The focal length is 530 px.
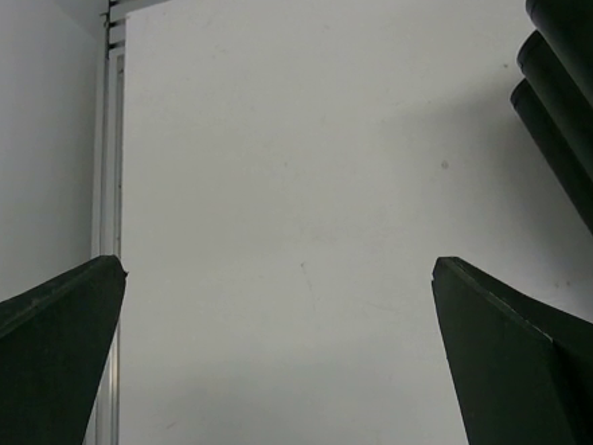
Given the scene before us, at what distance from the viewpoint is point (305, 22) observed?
1.634 feet

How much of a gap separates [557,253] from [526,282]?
0.031 m

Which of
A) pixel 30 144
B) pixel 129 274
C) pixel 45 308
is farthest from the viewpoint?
pixel 30 144

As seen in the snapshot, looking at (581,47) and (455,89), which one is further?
(455,89)

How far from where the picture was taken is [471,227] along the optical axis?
1.330 feet

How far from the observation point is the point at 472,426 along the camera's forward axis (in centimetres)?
11.9

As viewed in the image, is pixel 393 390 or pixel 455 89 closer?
pixel 393 390

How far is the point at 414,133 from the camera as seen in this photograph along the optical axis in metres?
0.437

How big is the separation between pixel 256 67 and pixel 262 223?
0.156 metres

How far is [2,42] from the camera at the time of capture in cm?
54.0

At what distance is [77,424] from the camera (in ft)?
0.397

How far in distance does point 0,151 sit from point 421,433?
465 mm

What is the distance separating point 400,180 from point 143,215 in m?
0.243

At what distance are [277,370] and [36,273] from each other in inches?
11.10

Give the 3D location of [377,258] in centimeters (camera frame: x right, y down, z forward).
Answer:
(6.4, 2.9, 42.2)

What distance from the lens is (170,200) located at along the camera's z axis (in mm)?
495

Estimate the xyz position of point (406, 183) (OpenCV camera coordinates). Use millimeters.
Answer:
(90, -32, 429)

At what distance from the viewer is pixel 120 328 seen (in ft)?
1.570

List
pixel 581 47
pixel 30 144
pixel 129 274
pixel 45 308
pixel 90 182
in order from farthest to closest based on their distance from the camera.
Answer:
pixel 90 182 > pixel 30 144 > pixel 129 274 > pixel 581 47 > pixel 45 308

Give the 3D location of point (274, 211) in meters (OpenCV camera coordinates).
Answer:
(-0.019, -0.010, 0.459)

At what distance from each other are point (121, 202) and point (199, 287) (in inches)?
5.01

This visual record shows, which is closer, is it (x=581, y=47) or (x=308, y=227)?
(x=581, y=47)

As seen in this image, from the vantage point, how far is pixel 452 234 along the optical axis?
40.9 centimetres
